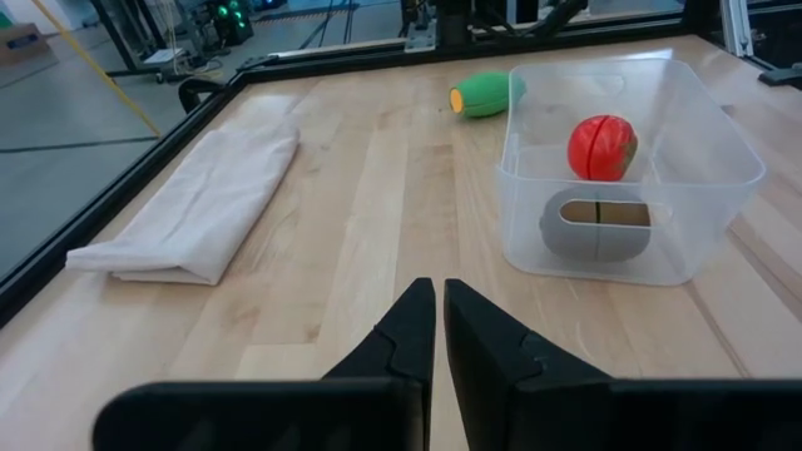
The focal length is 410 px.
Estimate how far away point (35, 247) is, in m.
0.357
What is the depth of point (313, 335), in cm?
26.4
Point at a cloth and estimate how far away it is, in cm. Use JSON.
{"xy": [177, 244], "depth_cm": 33.1}
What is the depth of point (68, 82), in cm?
407.5
